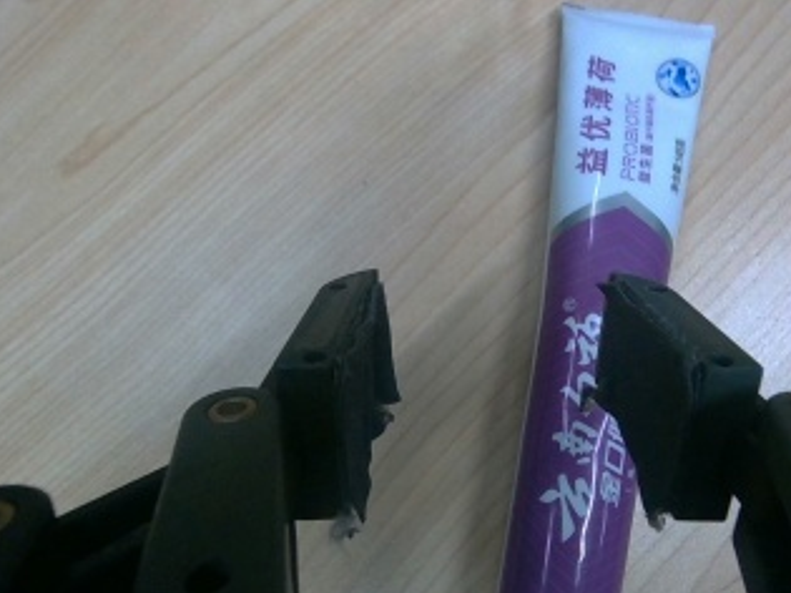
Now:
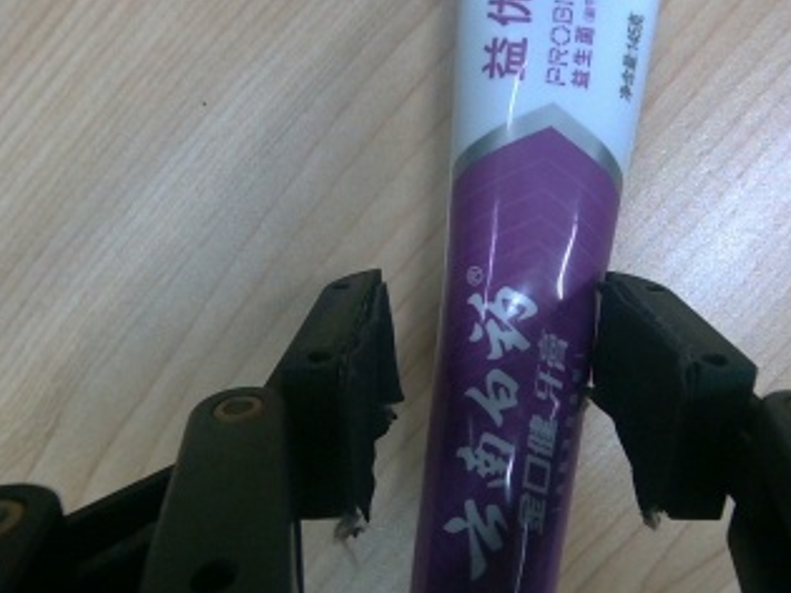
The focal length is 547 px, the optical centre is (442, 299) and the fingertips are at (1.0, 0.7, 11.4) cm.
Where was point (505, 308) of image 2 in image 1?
[592, 328]
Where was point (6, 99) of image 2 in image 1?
[222, 171]
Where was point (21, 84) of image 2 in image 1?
[234, 163]
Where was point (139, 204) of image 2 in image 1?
[307, 249]
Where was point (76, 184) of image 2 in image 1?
[261, 233]
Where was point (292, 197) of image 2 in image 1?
[422, 251]
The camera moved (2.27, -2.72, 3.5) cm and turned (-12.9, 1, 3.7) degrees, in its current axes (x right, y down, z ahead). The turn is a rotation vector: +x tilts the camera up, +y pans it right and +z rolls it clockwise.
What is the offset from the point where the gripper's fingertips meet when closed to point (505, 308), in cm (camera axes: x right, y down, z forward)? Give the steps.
Match in image 1: (592, 328)
Lens distortion: small
Without the rotation = (592, 328) rotated by (12.9, -1, -3.7) degrees = (582, 194)
Parallax in y = 194 - 308 = -114 px
Pixels from centre = 194 - 299 = -105 px
Depth = (focal length * move down - pixels from centre * move ahead) / parallax = (547 * (-2.72) - (-105) * 3.5) / (-114) = (-1487.84 - (-367.5)) / (-114) = -1120.34 / (-114) = 9.8 cm
Right of the camera = (x - centre x) * depth / focal length = (505 - 442) * 9.8 / 547 = 1.1 cm
Down from the camera = (y - centre y) * depth / focal length = (308 - 299) * 9.8 / 547 = 0.2 cm
From the fingertips = (right, down, depth) - fingertips = (1.1, 0.2, 9.8) - (1.0, 0.7, 11.4) = (0.1, -0.5, -1.6) cm
Between the fingers? maybe
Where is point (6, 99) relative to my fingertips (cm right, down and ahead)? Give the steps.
Match in image 1: (222, 171)
Lens distortion: small
Without the rotation = (222, 171) rotated by (12.9, -1, -3.7) degrees = (180, 47)
Parallax in x = 180 - 6 = 174 px
Pixels from centre = 180 - 442 = -262 px
Depth = (focal length * move right - pixels from centre * move ahead) / parallax = (547 * 2.27 - (-262) * 3.5) / 174 = (1241.69 - (-917)) / 174 = 2158.69 / 174 = 12.4 cm
Right of the camera = (x - centre x) * depth / focal length = (6 - 442) * 12.4 / 547 = -9.9 cm
Down from the camera = (y - centre y) * depth / focal length = (99 - 299) * 12.4 / 547 = -4.5 cm
From the fingertips = (right, down, depth) - fingertips = (-9.9, -4.5, 12.4) - (1.0, 0.7, 11.4) = (-10.9, -5.2, 1.0) cm
Between the fingers? no
